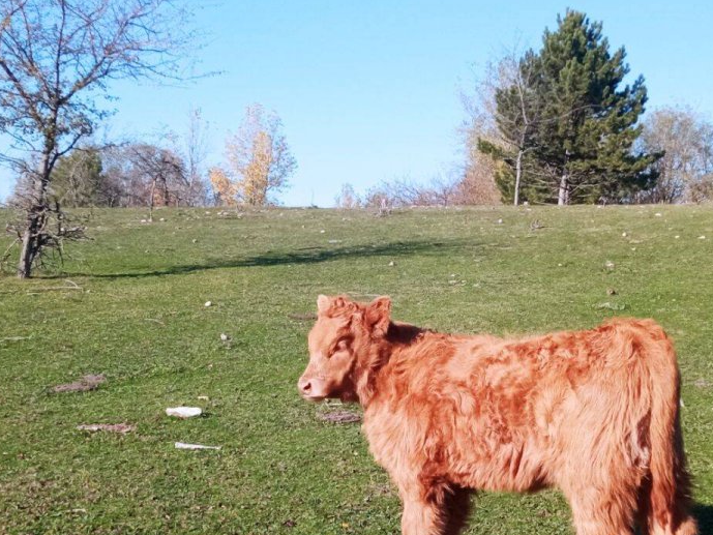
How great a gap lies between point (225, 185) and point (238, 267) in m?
58.5

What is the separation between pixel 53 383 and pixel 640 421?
919 cm

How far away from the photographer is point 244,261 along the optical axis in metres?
23.7

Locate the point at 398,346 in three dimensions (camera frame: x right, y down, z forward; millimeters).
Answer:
(272, 506, 5901)

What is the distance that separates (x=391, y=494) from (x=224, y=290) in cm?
1172

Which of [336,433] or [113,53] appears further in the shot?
[113,53]

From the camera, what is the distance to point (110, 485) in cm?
830

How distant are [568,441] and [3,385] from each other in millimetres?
9094

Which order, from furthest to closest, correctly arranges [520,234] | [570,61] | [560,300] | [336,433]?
1. [570,61]
2. [520,234]
3. [560,300]
4. [336,433]

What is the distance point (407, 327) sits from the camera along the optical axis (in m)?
6.13

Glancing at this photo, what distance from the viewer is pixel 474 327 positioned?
14.8 m

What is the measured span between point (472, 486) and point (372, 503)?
275 centimetres

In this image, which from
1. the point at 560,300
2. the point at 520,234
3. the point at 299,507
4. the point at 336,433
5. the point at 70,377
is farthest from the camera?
the point at 520,234

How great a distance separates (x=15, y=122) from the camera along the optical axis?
20291mm

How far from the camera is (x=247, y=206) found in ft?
138

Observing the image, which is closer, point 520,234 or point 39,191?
point 39,191

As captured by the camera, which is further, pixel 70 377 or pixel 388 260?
pixel 388 260

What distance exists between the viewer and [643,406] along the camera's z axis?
187 inches

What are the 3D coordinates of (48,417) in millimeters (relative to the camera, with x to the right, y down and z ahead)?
(-3511, 1717, 10539)

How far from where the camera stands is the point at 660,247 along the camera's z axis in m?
23.5

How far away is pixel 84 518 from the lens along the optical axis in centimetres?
748

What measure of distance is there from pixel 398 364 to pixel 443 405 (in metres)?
0.49

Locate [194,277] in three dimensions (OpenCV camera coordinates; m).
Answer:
(-3.65, 0.26, 21.02)
